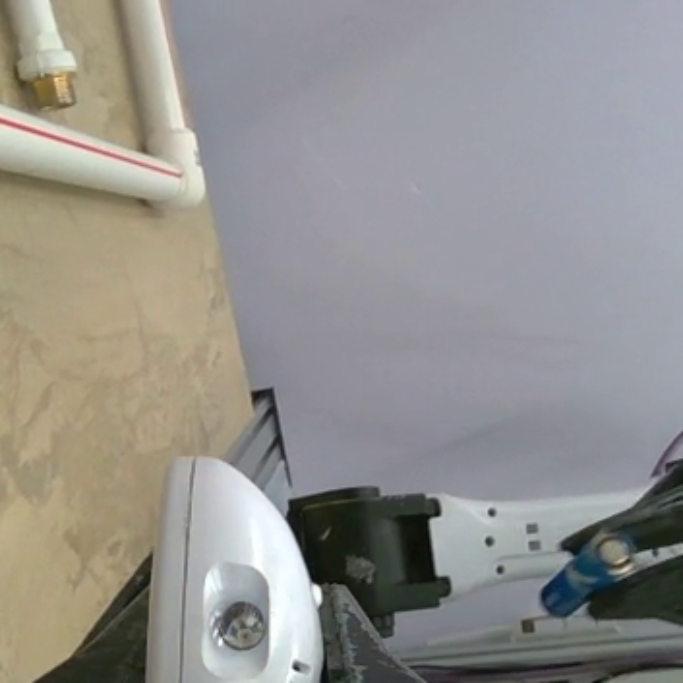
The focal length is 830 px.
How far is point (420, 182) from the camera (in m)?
0.72
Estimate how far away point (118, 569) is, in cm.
43.1
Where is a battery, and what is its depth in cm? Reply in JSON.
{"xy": [602, 562], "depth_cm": 19.3}
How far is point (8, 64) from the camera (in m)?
0.39
